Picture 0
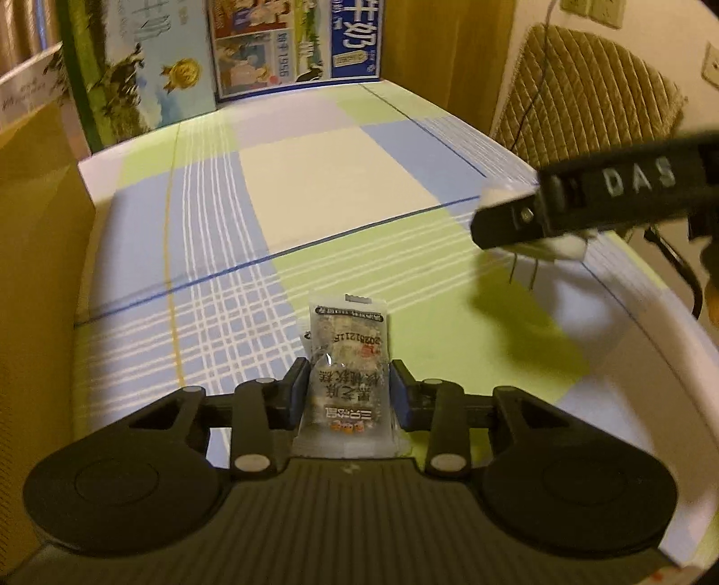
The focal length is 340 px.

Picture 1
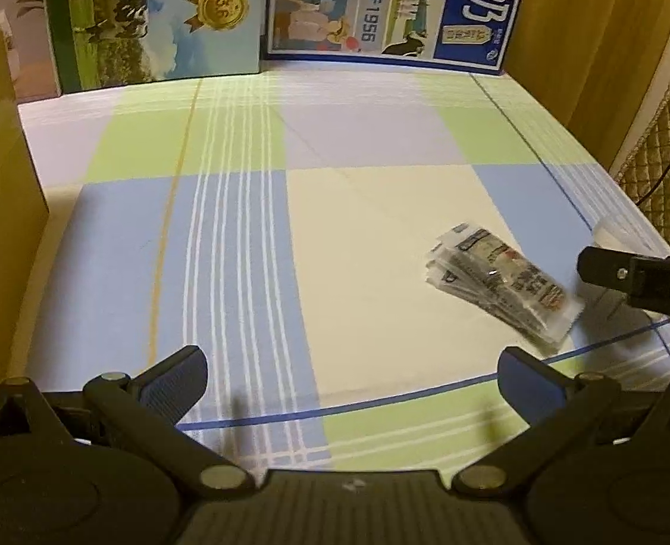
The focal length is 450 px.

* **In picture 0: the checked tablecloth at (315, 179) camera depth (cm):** 29.0
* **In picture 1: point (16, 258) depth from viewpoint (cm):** 20.0
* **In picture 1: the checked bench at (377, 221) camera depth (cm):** 27.8
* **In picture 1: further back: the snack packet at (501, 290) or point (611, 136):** point (611, 136)
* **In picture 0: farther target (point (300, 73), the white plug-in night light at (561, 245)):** point (300, 73)
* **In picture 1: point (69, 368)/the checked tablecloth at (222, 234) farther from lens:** checked tablecloth at (222, 234)
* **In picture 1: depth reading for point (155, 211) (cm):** 26.3
